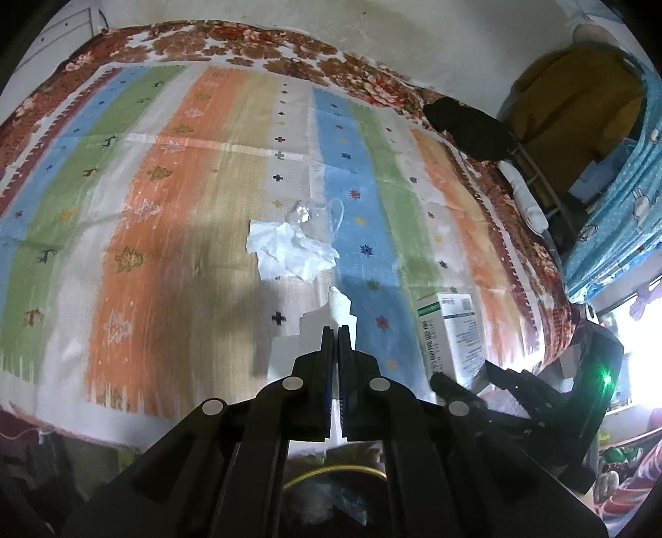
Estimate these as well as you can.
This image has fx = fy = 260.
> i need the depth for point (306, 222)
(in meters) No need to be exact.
0.37 meters or so.
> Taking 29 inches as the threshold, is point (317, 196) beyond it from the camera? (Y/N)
N
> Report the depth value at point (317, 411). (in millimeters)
It's roughly 65 millimeters from the lens.
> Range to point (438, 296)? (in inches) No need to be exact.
About 8 inches from the camera.
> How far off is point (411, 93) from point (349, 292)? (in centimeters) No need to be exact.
Straight line: 99 centimeters.
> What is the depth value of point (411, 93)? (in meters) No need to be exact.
Close to 0.85 meters.
